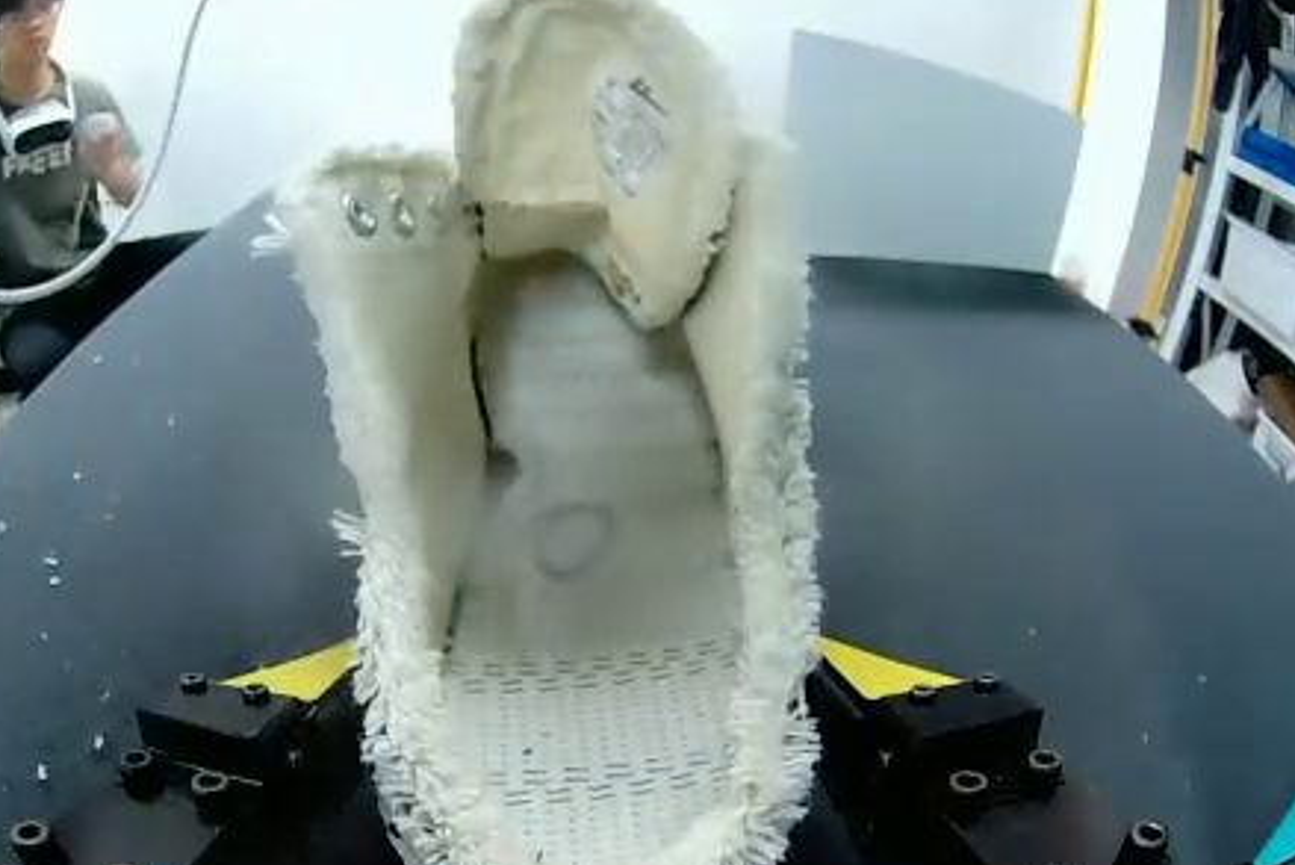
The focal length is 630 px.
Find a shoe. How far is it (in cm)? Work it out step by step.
Pixel: (588, 707)
Edges: (360, 500), (809, 430)
Size in pixels = sqrt((809 - 360)^2 + (500 - 430)^2) = 454 px
Actual size: about 7.8 cm
Distance = focal length * actual size / size in pixels = 630 * 7.8 / 454 = 10.8 cm
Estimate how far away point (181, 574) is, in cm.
14.0
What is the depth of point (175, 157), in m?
1.26
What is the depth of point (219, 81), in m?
1.18
